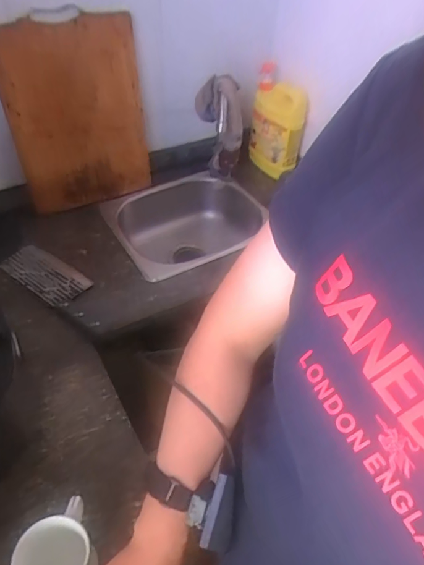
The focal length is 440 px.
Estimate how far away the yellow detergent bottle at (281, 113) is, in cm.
108.1
